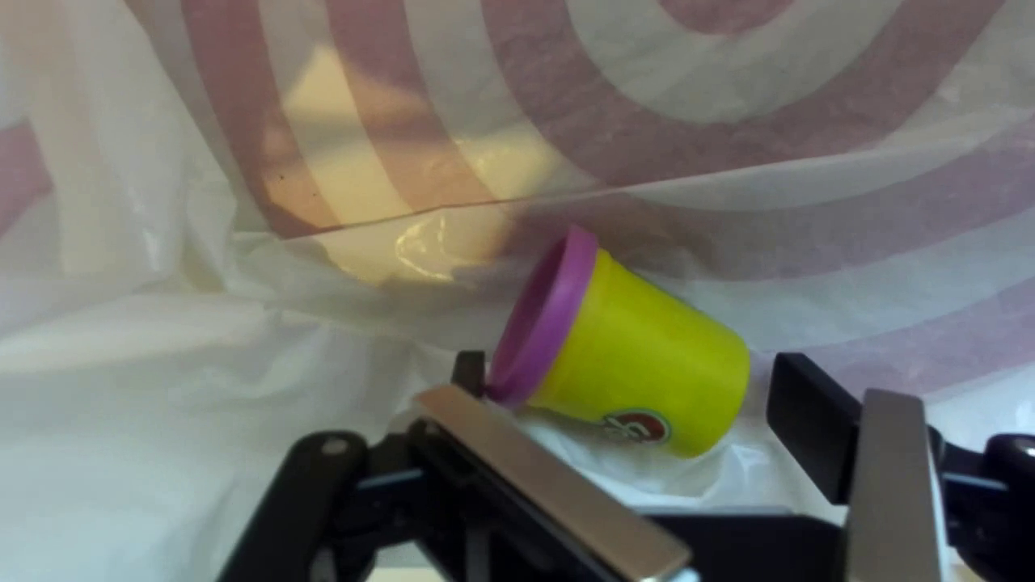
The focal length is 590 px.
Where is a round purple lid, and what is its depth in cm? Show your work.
Position in the image: (544, 312)
Endpoints: (500, 403), (584, 230)
Span in the image = √((584 - 500)² + (403 - 230)²) = 192 px
Real span ≈ 4.6 cm
Depth = focal length × real span / span in the image = 590 × 4.6 / 192 = 14.1 cm
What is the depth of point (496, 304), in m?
0.181
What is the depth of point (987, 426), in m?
0.166
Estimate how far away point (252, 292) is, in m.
0.189
